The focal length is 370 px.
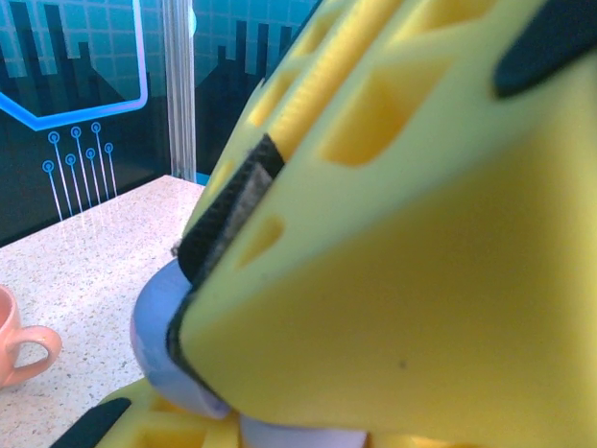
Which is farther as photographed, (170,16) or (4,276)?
(170,16)

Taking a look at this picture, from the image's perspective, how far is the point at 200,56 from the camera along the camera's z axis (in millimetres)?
704

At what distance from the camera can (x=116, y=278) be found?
0.474 metres

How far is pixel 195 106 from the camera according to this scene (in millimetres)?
755

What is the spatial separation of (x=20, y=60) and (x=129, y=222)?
0.832 feet

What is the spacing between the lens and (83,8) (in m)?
0.532

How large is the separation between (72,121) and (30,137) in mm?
68

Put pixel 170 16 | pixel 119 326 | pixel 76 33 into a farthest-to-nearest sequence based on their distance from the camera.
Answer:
pixel 170 16 → pixel 76 33 → pixel 119 326

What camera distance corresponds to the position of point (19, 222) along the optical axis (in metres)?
0.530

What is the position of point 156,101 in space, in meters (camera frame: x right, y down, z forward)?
(-0.269, -0.233, 0.708)

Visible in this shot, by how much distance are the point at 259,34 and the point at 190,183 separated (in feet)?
1.012

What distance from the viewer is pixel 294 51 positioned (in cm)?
6.3

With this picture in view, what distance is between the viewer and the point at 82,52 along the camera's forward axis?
54.8 cm

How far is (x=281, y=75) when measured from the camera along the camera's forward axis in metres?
0.061

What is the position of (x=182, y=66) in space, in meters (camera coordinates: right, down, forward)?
(-0.219, -0.298, 0.706)

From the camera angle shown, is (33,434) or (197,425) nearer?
(197,425)

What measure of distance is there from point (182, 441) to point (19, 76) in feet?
1.938
